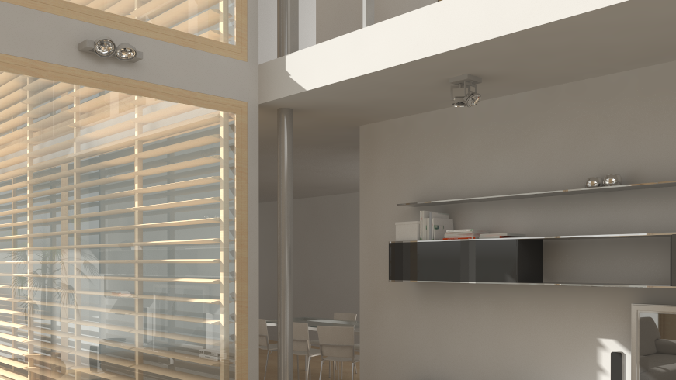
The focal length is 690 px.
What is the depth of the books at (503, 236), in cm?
481.7
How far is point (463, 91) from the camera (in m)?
4.420
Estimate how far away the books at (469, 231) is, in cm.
501.6
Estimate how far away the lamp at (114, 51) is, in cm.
434.0
